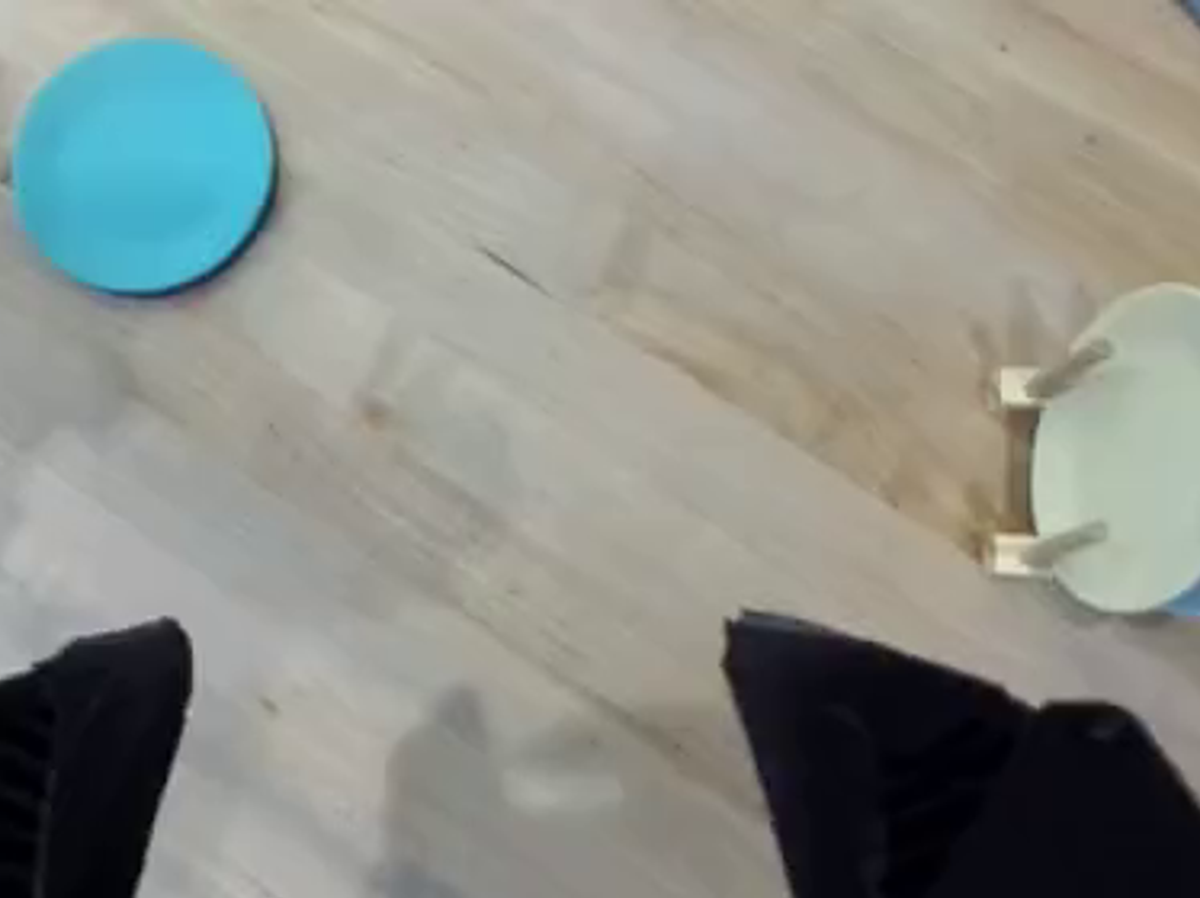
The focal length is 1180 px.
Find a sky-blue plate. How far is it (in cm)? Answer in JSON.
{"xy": [139, 165], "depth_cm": 51.1}
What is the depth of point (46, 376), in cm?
50.9
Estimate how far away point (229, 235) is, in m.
0.502
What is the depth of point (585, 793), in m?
0.476
